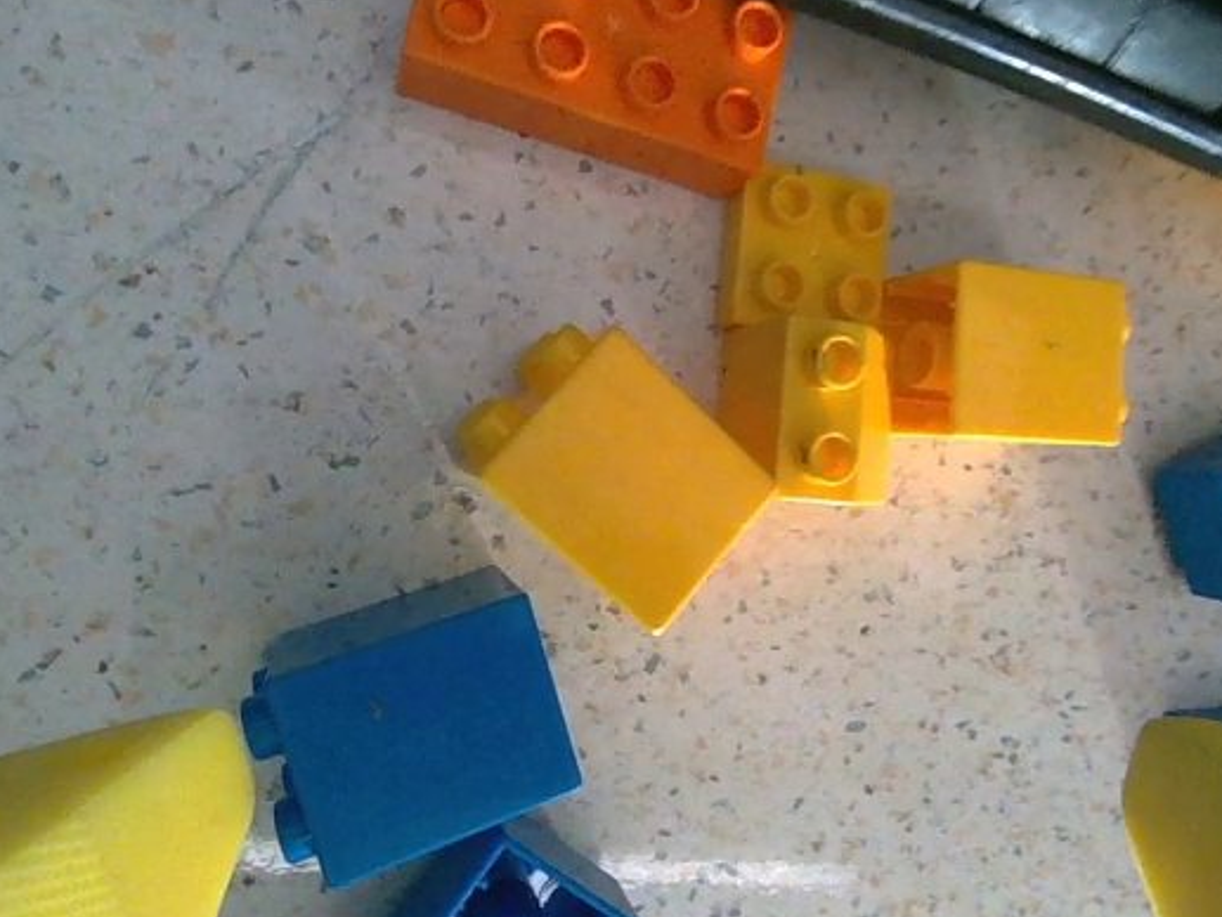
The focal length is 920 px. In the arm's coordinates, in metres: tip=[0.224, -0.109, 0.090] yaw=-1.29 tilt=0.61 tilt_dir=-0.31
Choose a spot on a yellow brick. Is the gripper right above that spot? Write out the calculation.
Yellow brick: pixel (620, 471)
Where the gripper would land: (567, 657)
Gap right in the picture ≈ 0.008 m
Gap up in the picture ≈ 0.028 m
Picture right, in the arm's axes = (cos(yaw), sin(yaw)) = (cos(-1.29), sin(-1.29)) = (0.277, -0.961)
Picture up, in the arm's axes = (-sin(yaw), cos(yaw)) = (0.961, 0.277)
Move = gap right × picture right + gap up × picture up = 0.008 × (0.277, -0.961) + 0.028 × (0.961, 0.277) = (0.029, 0.000) m
Goal = tip + move = (0.224, -0.109) + (0.029, 0.000) = (0.253, -0.109) m
Length of the move = √(0.029² + 0.000²) = 0.029 m
Lined up (within 0.02 m)? 0.029 ≥ 0.02, so no
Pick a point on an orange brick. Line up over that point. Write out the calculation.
Orange brick: pixel (559, 34)
Where the gripper would land: (567, 657)
Gap right in the picture ≈ 0.000 m
Gap up in the picture ≈ 0.099 m
Picture right, in the arm's axes = (cos(yaw), sin(yaw)) = (cos(-1.29), sin(-1.29)) = (0.277, -0.961)
Picture up, in the arm's axes = (-sin(yaw), cos(yaw)) = (0.961, 0.277)
Move = gap right × picture right + gap up × picture up = 0.000 × (0.277, -0.961) + 0.099 × (0.961, 0.277) = (0.095, 0.027) m
Goal = tip + move = (0.224, -0.109) + (0.095, 0.027) = (0.319, -0.082) m
Length of the move = √(0.095² + 0.027²) = 0.099 m
Lined up before the move (within 0.02 m)? 0.099 ≥ 0.02, so no
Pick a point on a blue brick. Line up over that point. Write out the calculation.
Blue brick: pixel (511, 911)
Where the gripper would land: (567, 657)
Gap right in the picture ≈ -0.006 m
Gap up in the picture ≈ -0.044 m
Picture right, in the arm's axes = (cos(yaw), sin(yaw)) = (cos(-1.29), sin(-1.29)) = (0.277, -0.961)
Picture up, in the arm's axes = (-sin(yaw), cos(yaw)) = (0.961, 0.277)
Move = gap right × picture right + gap up × picture up = -0.006 × (0.277, -0.961) + (-0.044) × (0.961, 0.277) = (-0.044, -0.006) m
Goal = tip + move = (0.224, -0.109) + (-0.044, -0.006) = (0.180, -0.115) m
Length of the move = √((-0.044)² + (-0.006)²) = 0.044 m
Lined up before the move (within 0.02 m)? 0.044 ≥ 0.02, so no
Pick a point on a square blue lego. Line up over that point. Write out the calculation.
Square blue lego: pixel (412, 707)
Where the gripper would land: (567, 657)
Gap right in the picture ≈ -0.023 m
Gap up in the picture ≈ -0.006 m
Picture right, in the arm's axes = (cos(yaw), sin(yaw)) = (cos(-1.29), sin(-1.29)) = (0.277, -0.961)
Picture up, in the arm's axes = (-sin(yaw), cos(yaw)) = (0.961, 0.277)
Move = gap right × picture right + gap up × picture up = -0.023 × (0.277, -0.961) + (-0.006) × (0.961, 0.277) = (-0.012, 0.020) m
Goal = tip + move = (0.224, -0.109) + (-0.012, 0.020) = (0.212, -0.089) m
Length of the move = √((-0.012)² + 0.020²) = 0.023 m
Lined up before the move (within 0.02 m)? 0.023 ≥ 0.02, so no
